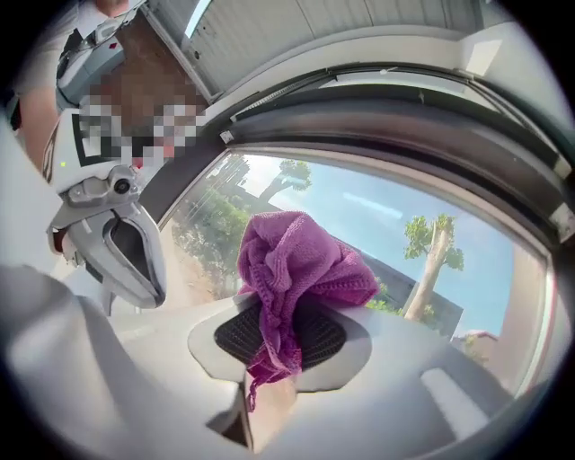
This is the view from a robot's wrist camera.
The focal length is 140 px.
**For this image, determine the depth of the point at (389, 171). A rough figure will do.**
6 in

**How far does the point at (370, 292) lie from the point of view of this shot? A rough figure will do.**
3 in

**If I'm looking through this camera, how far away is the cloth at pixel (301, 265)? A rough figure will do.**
3 in

